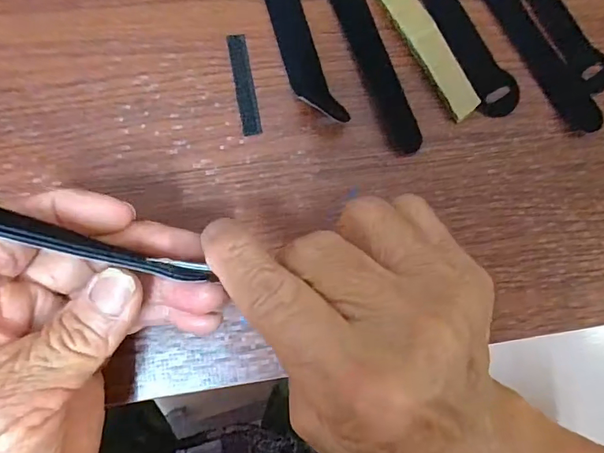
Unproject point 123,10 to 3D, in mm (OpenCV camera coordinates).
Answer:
(-94, -114, 240)

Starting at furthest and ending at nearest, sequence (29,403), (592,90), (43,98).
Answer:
(592,90) > (43,98) > (29,403)

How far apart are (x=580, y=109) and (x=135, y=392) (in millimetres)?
287

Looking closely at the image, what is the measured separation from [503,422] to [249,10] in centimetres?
22.6

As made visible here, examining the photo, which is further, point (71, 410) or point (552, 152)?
point (552, 152)

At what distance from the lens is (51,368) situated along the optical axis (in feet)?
0.492

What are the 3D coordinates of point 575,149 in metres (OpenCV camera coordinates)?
(0.161, -0.045, 0.257)

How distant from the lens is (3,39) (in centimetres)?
23.1

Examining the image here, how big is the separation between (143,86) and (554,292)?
25.1 centimetres

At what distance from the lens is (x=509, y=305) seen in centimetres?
24.6

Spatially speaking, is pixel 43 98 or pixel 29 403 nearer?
pixel 29 403

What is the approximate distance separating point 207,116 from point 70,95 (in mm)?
69

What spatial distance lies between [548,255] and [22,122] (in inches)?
11.30

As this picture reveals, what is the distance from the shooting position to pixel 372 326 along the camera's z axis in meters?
0.122

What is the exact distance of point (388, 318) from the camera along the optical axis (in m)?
0.123

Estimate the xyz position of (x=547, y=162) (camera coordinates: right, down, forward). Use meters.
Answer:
(0.141, -0.037, 0.253)

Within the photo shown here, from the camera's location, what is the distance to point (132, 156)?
9.20 inches

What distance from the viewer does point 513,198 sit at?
0.818ft

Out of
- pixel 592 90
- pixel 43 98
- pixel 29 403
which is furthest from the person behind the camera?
pixel 592 90

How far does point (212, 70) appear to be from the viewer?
0.789 ft

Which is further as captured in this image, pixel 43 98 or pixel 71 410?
pixel 43 98

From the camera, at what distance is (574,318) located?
0.250 meters
